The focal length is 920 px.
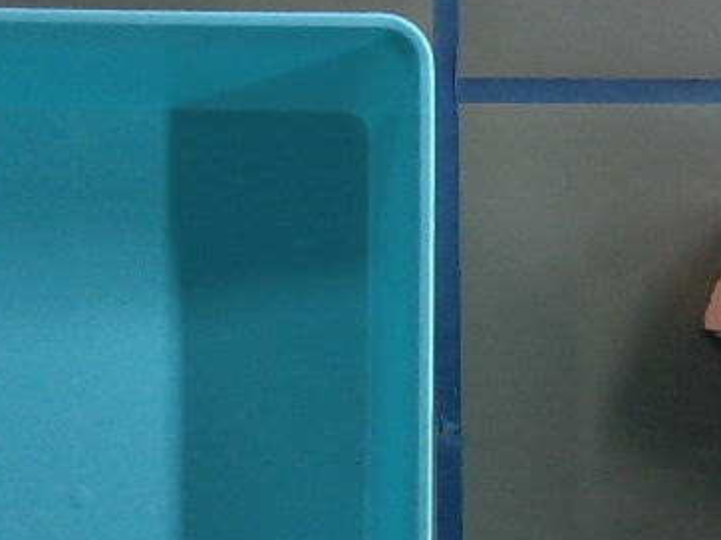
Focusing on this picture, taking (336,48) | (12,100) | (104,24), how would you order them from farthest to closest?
(12,100) > (336,48) > (104,24)

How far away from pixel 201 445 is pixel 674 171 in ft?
0.72

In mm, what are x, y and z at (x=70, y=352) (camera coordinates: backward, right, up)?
(-359, -113, -32)

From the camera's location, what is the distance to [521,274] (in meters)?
0.37

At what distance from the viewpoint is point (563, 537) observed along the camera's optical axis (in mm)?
373

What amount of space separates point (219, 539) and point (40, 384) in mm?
92

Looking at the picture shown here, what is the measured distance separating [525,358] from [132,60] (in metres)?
0.19

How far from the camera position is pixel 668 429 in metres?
0.38

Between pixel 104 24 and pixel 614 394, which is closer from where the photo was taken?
pixel 104 24

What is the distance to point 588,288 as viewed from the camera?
0.37 metres

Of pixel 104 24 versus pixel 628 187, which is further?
pixel 628 187

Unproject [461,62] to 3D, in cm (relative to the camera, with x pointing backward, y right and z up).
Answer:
(-37.0, 4.1, 8.3)

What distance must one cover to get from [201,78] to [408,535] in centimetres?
16.7

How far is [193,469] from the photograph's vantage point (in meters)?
0.36

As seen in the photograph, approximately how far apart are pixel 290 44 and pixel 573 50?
0.461 ft

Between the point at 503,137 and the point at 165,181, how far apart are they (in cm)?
13.5

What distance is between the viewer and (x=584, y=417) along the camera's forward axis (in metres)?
0.37

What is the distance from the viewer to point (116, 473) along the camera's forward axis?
1.182 ft

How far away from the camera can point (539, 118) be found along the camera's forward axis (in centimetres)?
37.2

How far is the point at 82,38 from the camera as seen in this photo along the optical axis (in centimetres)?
27.7

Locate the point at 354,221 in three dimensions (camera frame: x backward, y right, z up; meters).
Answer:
(-0.366, -0.002, 0.019)

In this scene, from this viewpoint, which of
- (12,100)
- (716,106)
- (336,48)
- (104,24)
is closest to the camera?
(104,24)
